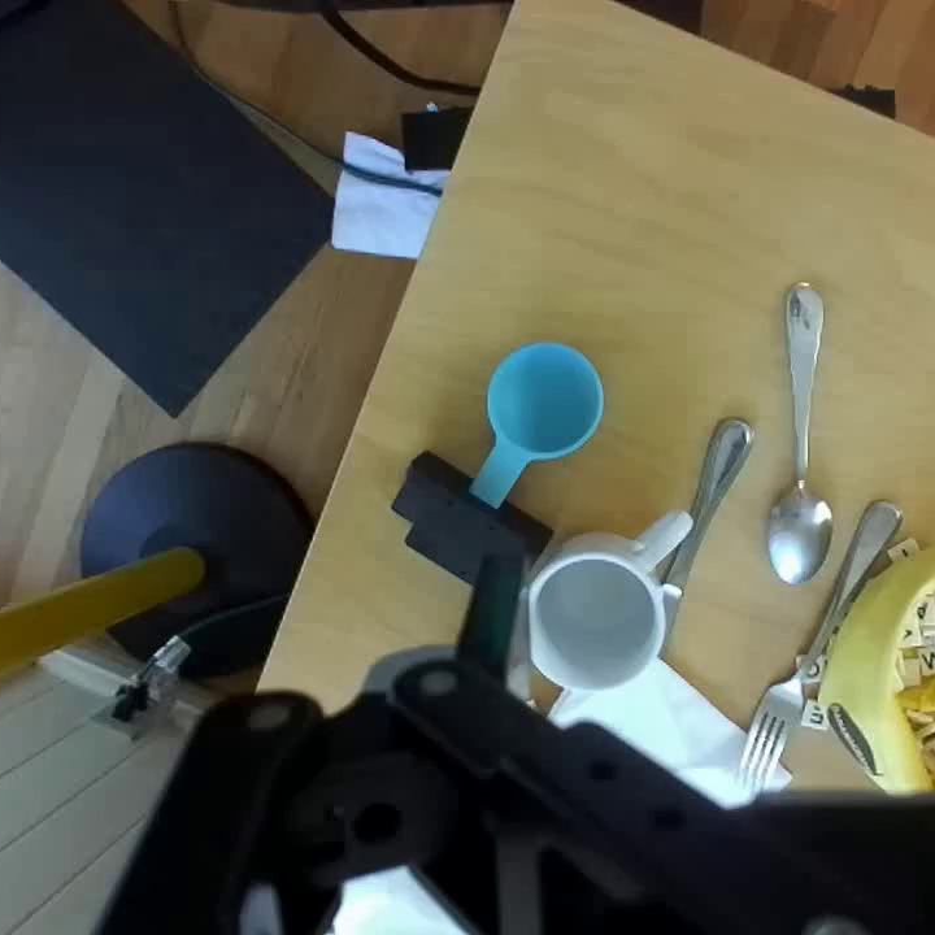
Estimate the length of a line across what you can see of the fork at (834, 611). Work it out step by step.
Real size ~ 21.1 cm
Edge pixels: (741, 783), (893, 504)
Size in the image = sqrt((893 - 741)**2 + (783 - 504)**2) = 318 px
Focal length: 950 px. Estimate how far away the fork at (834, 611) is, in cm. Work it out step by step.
Distance from the camera = focal length * real size / size in the image = 950 * 21.1 / 318 = 63.0 cm
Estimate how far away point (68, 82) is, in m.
1.34
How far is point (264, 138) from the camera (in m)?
1.34
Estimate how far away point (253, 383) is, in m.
1.38
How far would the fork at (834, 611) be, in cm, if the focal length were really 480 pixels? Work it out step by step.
Distance from the camera = focal length * real size / size in the image = 480 * 21.1 / 318 = 31.8 cm
